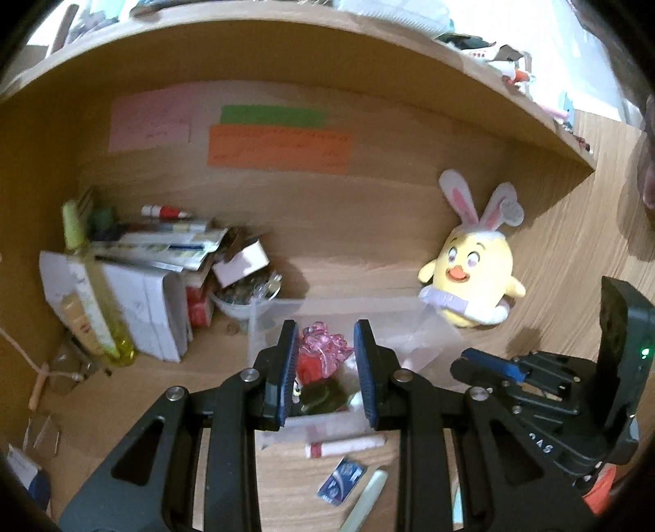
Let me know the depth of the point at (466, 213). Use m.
Maybe 0.400 m.
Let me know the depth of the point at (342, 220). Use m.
Maybe 0.405 m.
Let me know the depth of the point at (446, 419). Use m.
Maybe 0.061 m.
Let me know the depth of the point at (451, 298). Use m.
Maybe 0.362 m.
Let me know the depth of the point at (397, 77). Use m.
Maybe 0.203 m.
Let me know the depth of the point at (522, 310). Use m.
Maybe 0.356 m.
